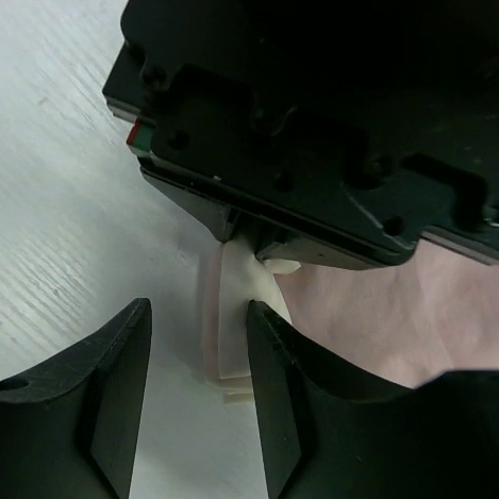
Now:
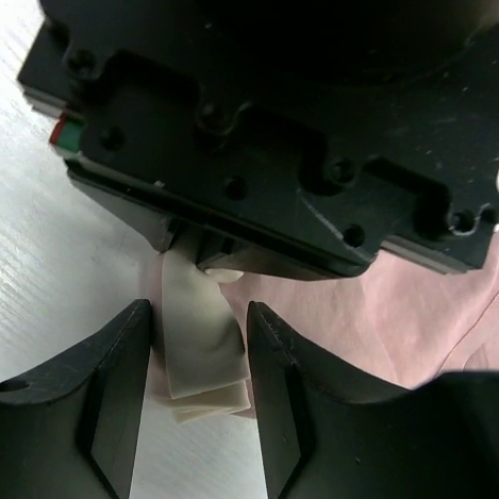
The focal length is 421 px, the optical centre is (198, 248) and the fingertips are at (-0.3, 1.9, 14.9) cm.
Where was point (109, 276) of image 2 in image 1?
[170, 269]
